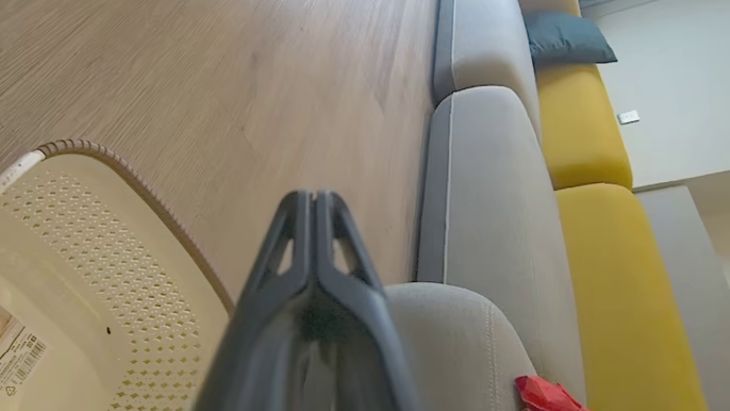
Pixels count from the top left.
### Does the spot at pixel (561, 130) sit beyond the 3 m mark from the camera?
no

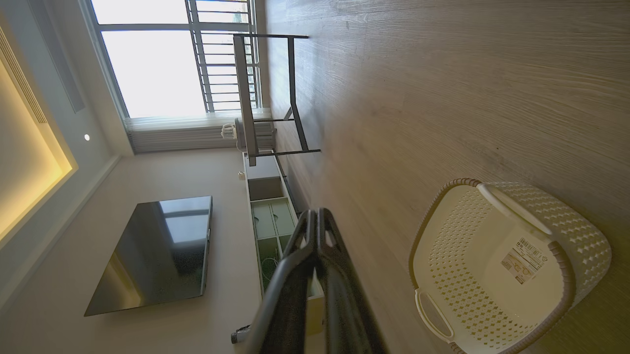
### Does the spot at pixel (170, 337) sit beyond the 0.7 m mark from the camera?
yes

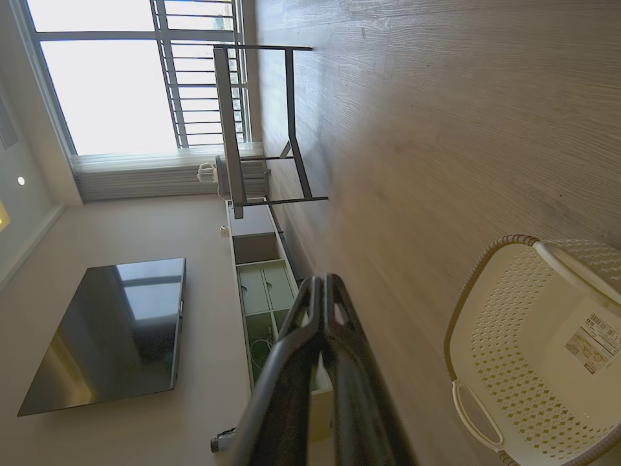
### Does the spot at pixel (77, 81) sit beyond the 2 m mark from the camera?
yes

